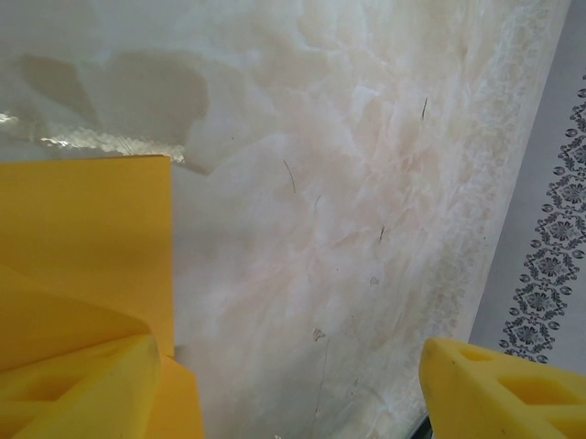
The depth of the flat paper seen at (83, 230) is 7.4 centimeters.
From the lens, the spot at pixel (165, 146) is about 8.6 centimeters away.
The 3D distance between the spot at pixel (255, 63) and the flat paper seen at (83, 230) comes to 6.2 centimeters.
The spot at pixel (168, 214) has a depth from the camera of 8.9 centimeters.
Looking through the camera, the spot at pixel (183, 81) is about 8.5 centimeters away.
Relative to the camera, the spot at pixel (27, 357) sits at a depth of 7.1 centimeters.
The estimated depth of the spot at pixel (255, 63) from the camera is 10.0 centimeters.
The estimated depth of the spot at pixel (110, 14) from the camera is 7.0 centimeters.
